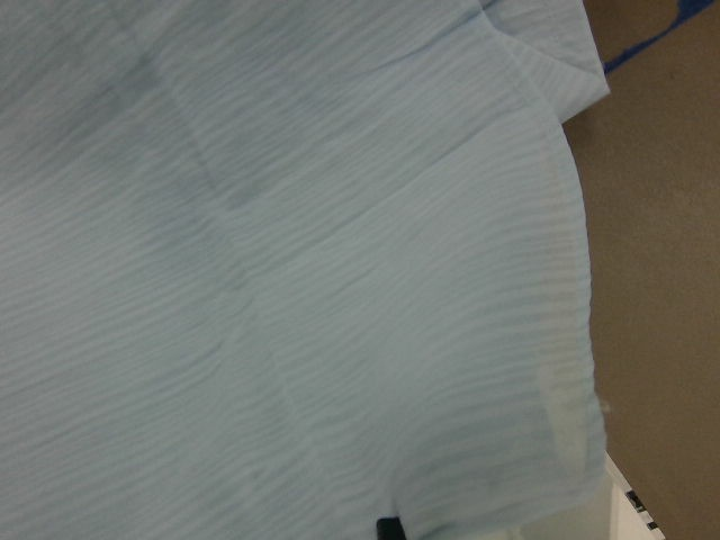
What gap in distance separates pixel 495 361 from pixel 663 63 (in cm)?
16.4

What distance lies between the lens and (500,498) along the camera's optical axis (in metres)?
0.201

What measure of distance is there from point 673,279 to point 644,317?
2.6cm

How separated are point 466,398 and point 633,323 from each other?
14.4 centimetres

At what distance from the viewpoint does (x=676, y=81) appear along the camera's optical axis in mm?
247

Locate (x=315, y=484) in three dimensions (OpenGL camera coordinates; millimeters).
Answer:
(-20, -96, -231)

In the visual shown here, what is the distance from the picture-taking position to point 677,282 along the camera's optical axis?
0.935ft

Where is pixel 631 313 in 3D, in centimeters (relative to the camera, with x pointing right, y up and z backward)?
(15.2, -2.5, -29.3)

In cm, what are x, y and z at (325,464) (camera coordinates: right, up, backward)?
(-1.6, -8.7, -23.2)

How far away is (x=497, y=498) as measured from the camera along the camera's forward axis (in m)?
0.201

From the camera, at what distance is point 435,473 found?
0.686 feet

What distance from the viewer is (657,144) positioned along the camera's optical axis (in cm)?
25.8

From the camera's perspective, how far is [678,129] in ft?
0.837

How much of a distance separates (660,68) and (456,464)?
8.09 inches

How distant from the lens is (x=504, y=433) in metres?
0.205

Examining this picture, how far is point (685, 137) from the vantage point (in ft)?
0.841

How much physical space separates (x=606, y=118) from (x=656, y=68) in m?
0.031
